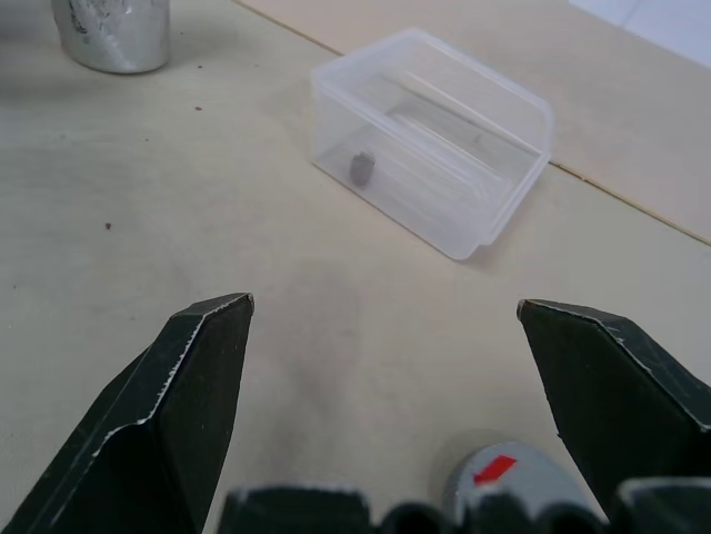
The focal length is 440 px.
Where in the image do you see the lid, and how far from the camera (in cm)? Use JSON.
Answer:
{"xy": [506, 476], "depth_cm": 13.7}

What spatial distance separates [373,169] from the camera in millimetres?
202

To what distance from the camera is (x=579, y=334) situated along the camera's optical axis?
0.08 meters

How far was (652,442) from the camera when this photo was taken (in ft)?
0.21

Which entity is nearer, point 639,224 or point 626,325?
point 626,325

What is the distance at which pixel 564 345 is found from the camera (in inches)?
3.34

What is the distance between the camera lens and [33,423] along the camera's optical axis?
0.12 meters

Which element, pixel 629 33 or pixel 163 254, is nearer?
pixel 163 254

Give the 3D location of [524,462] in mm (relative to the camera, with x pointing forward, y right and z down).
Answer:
(141, 57, 65)

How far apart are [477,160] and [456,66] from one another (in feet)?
0.18

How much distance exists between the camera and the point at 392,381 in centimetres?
15.4

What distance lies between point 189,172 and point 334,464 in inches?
5.30

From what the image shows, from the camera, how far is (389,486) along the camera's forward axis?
0.433 feet

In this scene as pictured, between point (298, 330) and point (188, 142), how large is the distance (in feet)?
0.36

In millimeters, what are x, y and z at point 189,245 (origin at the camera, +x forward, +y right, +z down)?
(167, -61, -7)

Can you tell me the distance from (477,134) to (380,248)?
116 mm

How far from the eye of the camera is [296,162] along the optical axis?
0.22 meters

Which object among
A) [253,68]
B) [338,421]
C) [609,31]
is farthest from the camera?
[609,31]
